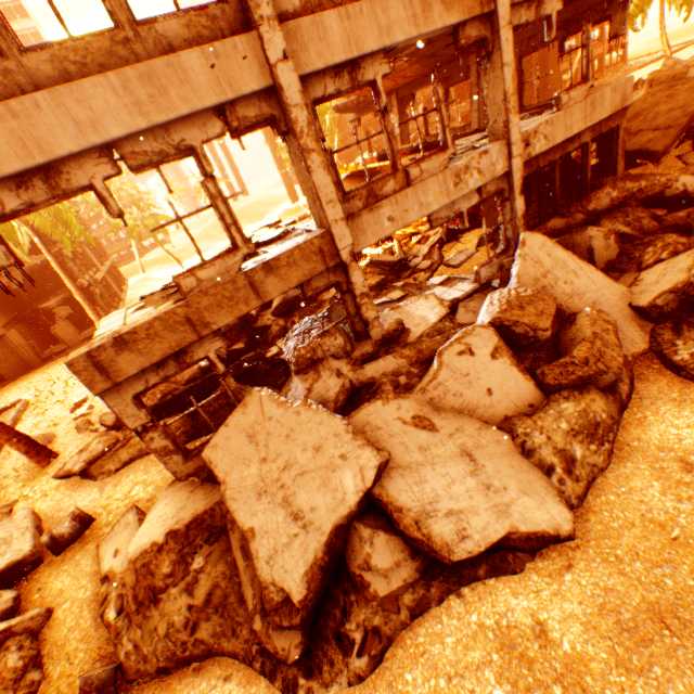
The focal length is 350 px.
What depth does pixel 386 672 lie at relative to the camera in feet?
14.0

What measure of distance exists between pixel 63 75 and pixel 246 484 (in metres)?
5.91

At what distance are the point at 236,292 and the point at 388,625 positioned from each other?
5.45 meters

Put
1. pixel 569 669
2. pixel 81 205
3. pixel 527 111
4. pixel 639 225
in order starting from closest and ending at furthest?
pixel 569 669
pixel 639 225
pixel 527 111
pixel 81 205

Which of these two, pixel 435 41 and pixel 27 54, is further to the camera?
pixel 435 41

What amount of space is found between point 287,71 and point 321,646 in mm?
8343

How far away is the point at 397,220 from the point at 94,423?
38.9 feet

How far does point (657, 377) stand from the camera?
20.9 feet

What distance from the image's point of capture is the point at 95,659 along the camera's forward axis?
582cm

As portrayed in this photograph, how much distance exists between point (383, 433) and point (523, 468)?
7.28ft

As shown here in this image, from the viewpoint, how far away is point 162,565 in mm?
5711

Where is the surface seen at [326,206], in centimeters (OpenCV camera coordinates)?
(-37, -257, 636)

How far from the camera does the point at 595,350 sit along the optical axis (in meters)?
5.95

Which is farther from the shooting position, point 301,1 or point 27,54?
point 301,1

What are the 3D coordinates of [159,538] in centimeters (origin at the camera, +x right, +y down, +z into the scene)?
(-316, 324, 587)

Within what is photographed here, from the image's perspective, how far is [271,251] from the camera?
21.8ft

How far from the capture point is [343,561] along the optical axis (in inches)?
196

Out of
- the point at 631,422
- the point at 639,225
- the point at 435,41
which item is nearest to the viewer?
the point at 631,422

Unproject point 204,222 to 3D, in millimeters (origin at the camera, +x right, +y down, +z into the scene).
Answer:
(-30872, -26881, 75125)

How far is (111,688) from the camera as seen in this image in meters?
5.23

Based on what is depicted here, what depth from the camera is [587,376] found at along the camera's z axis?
19.3 ft

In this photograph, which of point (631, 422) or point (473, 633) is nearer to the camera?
point (473, 633)

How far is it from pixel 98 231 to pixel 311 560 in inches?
2702
